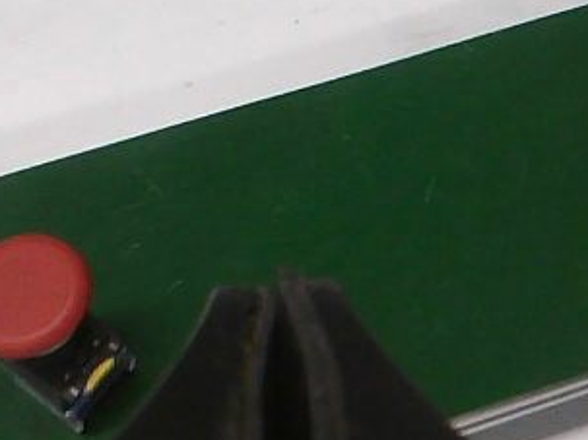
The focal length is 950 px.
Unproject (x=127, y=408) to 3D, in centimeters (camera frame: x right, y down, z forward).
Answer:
(-5.8, 6.5, 33.7)

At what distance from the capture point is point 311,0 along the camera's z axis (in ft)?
1.654

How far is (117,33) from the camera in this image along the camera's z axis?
0.499 m

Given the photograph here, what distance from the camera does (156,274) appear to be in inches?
14.21

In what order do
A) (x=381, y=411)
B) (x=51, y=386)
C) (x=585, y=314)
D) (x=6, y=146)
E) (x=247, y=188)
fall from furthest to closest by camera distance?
(x=6, y=146) > (x=247, y=188) > (x=585, y=314) > (x=51, y=386) > (x=381, y=411)

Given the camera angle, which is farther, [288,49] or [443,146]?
[288,49]

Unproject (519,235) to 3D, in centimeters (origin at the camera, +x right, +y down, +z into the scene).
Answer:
(8.4, 0.5, 36.2)

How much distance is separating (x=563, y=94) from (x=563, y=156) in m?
0.030

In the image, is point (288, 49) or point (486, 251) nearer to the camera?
point (486, 251)

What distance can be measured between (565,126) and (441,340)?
0.104m

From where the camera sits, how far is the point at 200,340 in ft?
0.343

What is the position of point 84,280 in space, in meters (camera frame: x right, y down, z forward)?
(-0.063, 0.018, 0.287)

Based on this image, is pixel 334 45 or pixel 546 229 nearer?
pixel 546 229

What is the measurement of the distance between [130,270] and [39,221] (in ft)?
0.141

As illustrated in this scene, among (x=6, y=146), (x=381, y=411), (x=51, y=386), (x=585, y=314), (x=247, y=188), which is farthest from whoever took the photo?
(x=6, y=146)

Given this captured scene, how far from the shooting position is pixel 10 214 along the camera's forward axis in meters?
0.373

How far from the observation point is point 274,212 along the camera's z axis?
1.217 feet

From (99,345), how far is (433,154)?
150 mm

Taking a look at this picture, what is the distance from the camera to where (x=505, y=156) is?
378 mm

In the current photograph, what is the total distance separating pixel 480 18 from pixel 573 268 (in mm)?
186

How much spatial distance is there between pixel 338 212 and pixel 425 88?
68 millimetres

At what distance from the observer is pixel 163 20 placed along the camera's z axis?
1.648 feet

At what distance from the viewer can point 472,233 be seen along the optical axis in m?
0.363
